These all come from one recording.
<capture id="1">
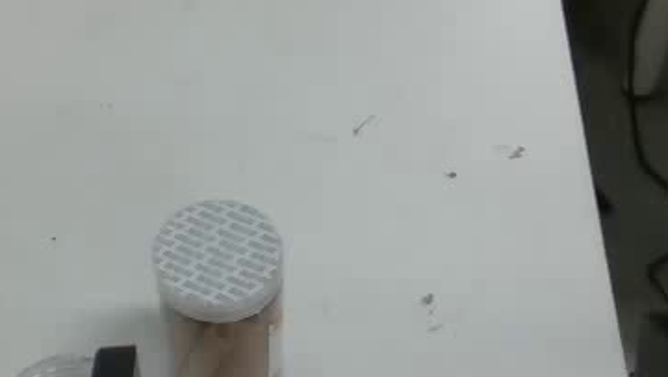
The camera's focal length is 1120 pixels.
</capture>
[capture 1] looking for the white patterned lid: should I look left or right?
Left.
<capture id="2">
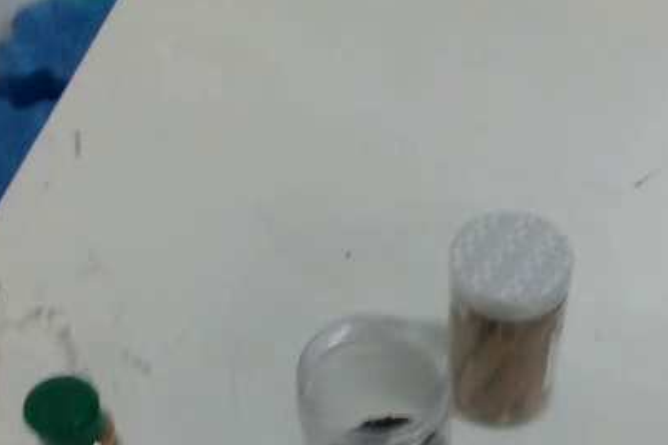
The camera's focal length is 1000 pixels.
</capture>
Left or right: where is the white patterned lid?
Right.
